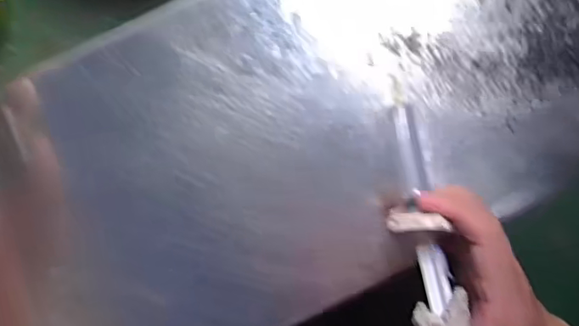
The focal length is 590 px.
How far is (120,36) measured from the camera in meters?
0.416

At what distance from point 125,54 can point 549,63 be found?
30.0 centimetres

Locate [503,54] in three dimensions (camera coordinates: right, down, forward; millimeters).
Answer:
(149, -75, 400)

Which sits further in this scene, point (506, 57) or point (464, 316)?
point (506, 57)

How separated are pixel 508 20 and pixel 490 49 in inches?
1.01

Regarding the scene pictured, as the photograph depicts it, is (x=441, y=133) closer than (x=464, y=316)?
No

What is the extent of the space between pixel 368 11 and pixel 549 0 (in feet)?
0.534

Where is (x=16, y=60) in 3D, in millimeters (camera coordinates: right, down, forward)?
(-207, -78, 449)

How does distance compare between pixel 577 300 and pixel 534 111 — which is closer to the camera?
pixel 534 111

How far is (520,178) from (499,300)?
0.412 feet

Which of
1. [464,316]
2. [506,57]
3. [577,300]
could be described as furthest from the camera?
[577,300]

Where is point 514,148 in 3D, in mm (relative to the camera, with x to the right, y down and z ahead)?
(159, -11, 409)

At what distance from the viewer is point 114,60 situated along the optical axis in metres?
0.421

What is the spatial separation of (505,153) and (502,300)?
4.91 inches

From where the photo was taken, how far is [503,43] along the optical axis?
0.402 meters

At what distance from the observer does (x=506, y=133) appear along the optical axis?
1.333 ft

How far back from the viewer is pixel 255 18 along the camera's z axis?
1.327ft

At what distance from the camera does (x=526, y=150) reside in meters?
0.408

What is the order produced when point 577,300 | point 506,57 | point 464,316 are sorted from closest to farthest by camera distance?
point 464,316 → point 506,57 → point 577,300

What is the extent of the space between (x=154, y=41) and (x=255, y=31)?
0.241ft

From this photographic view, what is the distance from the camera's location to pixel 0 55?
1.454ft

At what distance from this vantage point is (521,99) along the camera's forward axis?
1.325 feet

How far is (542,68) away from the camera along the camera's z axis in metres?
0.402
